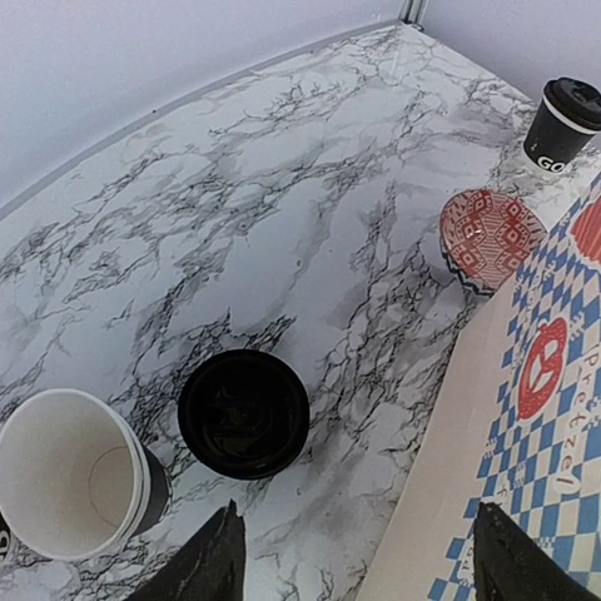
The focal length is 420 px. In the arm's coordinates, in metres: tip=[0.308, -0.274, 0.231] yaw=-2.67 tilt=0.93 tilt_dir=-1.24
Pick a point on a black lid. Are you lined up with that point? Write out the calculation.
Black lid: pixel (242, 407)
Where the gripper would land, going straight down: (307, 521)
Gap right in the picture ≈ -0.050 m
Gap up in the picture ≈ 0.078 m
Picture right, in the arm's axes = (cos(yaw), sin(yaw)) = (cos(-2.67), sin(-2.67)) = (-0.891, -0.454)
Picture up, in the arm's axes = (-sin(yaw), cos(yaw)) = (0.454, -0.891)
Move = gap right × picture right + gap up × picture up = -0.050 × (-0.891, -0.454) + 0.078 × (0.454, -0.891) = (0.080, -0.047) m
Target = tip + move = (0.308, -0.274) + (0.080, -0.047) = (0.388, -0.321) m
Distance to move = √(0.080² + (-0.047)²) = 0.093 m
Lined up (within 0.02 m)? 0.093 ≥ 0.02, so no
